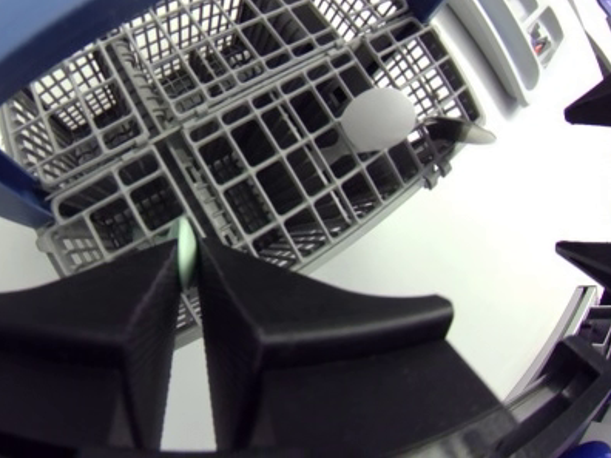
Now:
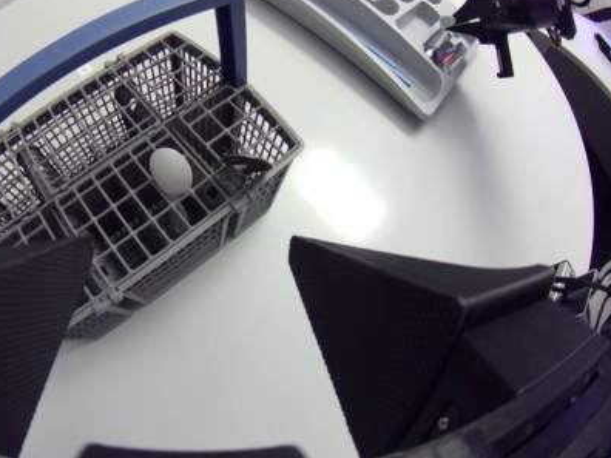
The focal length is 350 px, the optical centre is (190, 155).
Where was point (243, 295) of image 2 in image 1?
[342, 264]
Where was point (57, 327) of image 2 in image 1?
on the gripper
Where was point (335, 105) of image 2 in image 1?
hidden
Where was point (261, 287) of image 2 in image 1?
[362, 257]
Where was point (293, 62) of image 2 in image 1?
hidden
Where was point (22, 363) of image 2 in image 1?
on the gripper
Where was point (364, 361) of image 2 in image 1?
on the gripper
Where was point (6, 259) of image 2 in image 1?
on the gripper
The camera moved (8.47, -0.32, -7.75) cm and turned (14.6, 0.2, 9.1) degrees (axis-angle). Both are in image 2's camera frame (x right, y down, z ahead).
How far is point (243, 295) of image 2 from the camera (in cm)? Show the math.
In image 1: (342, 264)
Lens distortion: too large to triangulate
Depth ≈ 29.1 cm
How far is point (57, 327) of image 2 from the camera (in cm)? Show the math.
In image 1: it moves with the camera, so can't triangulate
Depth ≈ 8.1 cm
